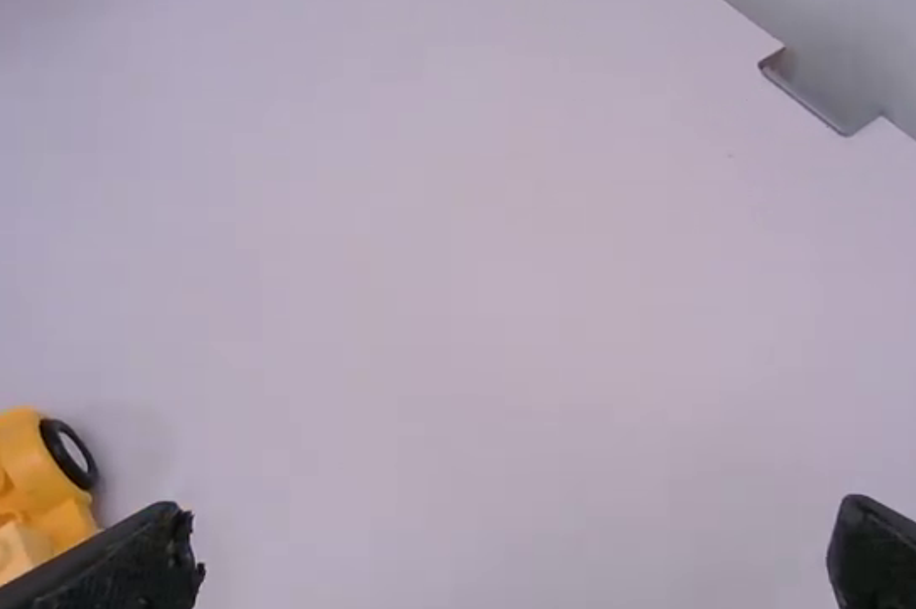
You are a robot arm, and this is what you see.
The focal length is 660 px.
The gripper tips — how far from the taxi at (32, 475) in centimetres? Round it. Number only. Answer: 19
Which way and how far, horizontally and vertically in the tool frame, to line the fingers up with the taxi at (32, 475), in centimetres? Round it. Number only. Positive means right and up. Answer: (-15, -7)
